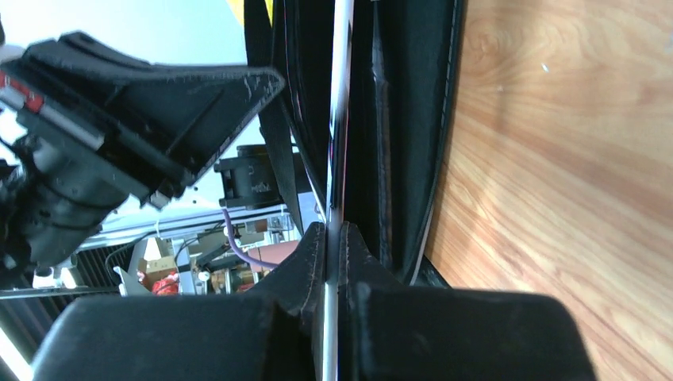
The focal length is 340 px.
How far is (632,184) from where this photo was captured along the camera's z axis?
124 mm

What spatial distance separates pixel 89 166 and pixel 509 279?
0.239m

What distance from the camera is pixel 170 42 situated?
0.648 metres

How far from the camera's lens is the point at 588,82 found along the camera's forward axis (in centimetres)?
13.4

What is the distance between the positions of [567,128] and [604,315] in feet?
0.265

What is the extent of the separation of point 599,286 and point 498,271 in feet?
0.198

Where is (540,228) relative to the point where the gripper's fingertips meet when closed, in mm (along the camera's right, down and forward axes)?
(108, 2, 18)

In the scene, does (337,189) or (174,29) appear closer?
(337,189)

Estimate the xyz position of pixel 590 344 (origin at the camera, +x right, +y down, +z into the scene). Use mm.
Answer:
(115, 70, 150)

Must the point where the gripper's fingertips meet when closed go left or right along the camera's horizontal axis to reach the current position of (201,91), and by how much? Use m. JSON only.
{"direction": "left", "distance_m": 0.069}

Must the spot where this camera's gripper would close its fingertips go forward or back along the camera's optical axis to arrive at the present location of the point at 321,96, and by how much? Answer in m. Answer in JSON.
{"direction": "forward", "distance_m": 0.070}

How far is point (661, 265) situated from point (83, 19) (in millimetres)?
800

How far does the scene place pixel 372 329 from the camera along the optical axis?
3.2 centimetres

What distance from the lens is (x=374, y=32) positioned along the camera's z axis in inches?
9.44

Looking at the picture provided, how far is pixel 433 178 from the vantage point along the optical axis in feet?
0.787

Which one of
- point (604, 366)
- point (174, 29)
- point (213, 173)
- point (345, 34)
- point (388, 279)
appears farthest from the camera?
point (174, 29)

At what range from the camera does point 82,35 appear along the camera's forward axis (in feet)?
0.635

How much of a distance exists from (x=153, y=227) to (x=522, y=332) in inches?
35.14

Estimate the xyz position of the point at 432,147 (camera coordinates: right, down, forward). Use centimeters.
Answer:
(6.7, -2.8, 23.1)

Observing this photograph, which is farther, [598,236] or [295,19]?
[295,19]

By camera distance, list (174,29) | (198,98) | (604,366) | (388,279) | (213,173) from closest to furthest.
(388,279), (604,366), (198,98), (213,173), (174,29)

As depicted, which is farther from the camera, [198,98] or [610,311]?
[198,98]

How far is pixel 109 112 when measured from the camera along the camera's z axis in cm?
17.9

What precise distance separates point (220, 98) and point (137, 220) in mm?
718

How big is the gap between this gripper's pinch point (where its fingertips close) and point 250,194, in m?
0.322

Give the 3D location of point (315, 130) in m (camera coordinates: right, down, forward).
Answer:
(-0.011, -0.038, 0.223)

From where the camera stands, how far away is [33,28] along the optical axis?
57.9 cm
